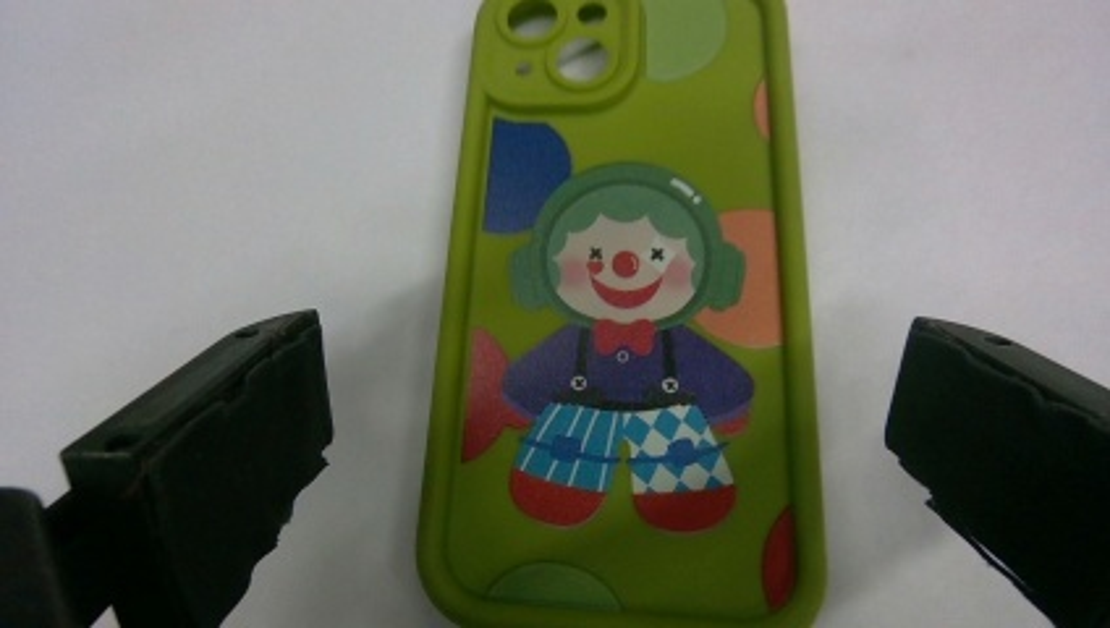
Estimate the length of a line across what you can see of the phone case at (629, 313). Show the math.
Real size ≈ 7.4 cm
Edge pixels: (443, 313), (807, 313)
Apparent size = 807 − 443 = 364 px
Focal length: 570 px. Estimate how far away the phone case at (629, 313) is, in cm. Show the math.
Depth = focal length × real size / apparent size = 570 × 7.4 / 364 = 11.6 cm
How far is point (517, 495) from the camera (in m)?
0.110
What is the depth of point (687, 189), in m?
0.124
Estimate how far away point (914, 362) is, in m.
0.084
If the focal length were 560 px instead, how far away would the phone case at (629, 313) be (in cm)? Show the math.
Depth = focal length × real size / apparent size = 560 × 7.4 / 364 = 11.4 cm
